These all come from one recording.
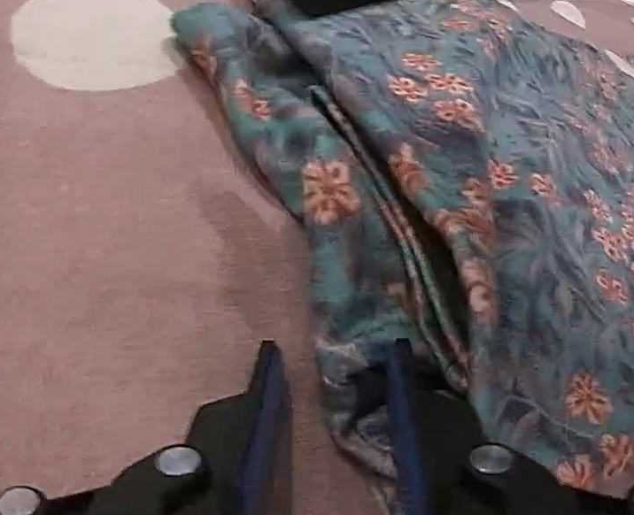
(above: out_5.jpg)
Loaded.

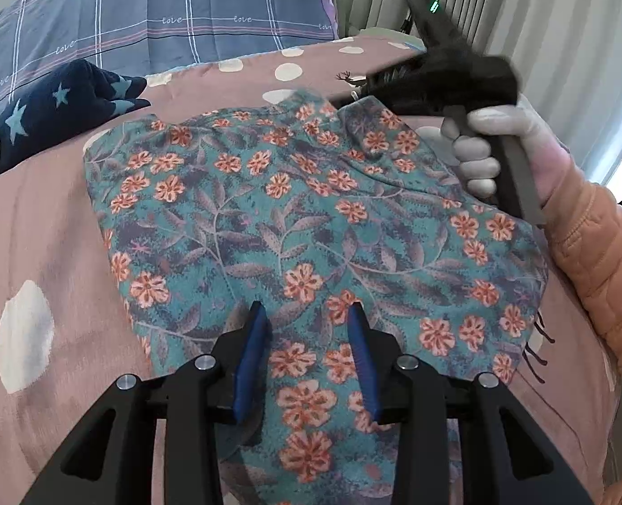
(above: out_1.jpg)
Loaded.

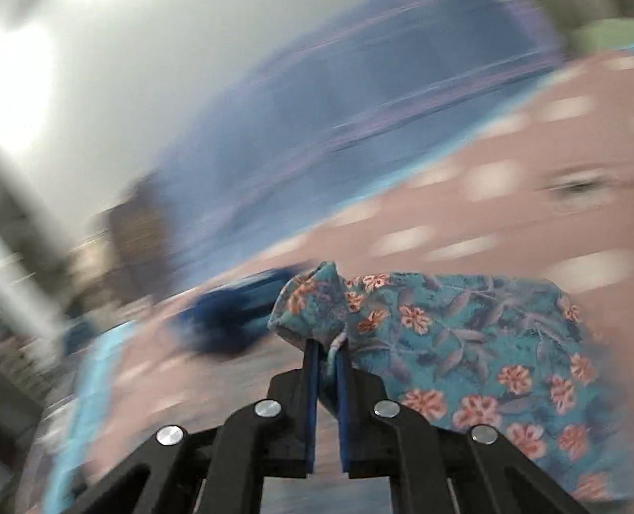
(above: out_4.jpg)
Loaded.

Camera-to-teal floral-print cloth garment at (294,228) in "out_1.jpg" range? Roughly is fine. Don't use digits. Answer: One hundred forty-three millimetres.
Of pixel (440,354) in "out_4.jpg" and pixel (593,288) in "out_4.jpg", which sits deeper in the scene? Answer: Pixel (593,288) in "out_4.jpg".
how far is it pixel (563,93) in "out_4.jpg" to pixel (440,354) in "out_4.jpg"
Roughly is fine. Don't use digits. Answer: Six hundred four millimetres.
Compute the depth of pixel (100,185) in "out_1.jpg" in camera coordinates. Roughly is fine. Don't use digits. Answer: One hundred forty-one millimetres.
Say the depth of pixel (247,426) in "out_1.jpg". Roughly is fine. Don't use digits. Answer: Eighty-seven millimetres.
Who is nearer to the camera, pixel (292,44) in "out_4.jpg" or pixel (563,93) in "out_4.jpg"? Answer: Pixel (563,93) in "out_4.jpg".
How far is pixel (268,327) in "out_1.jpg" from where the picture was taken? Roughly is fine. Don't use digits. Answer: One hundred eleven millimetres.
